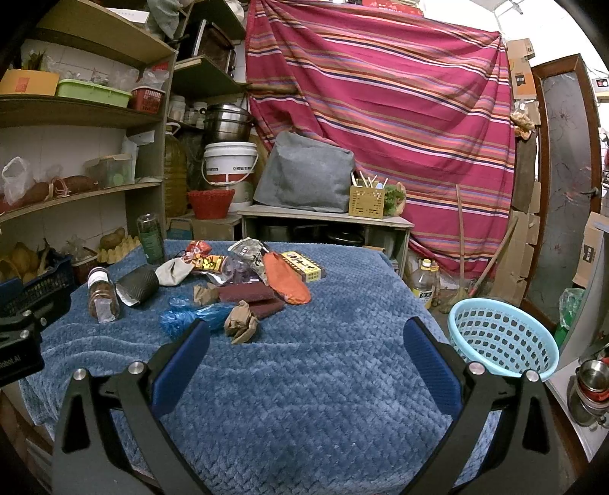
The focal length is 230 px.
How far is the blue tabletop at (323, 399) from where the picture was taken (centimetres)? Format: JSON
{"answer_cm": 20.2}
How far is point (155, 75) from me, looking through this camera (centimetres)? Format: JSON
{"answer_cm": 55.4}
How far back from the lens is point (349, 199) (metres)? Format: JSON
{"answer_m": 1.031}
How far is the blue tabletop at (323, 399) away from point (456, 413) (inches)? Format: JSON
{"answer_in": 7.1}
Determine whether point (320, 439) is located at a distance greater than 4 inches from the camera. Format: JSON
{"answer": true}
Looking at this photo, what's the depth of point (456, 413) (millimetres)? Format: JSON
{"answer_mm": 52}
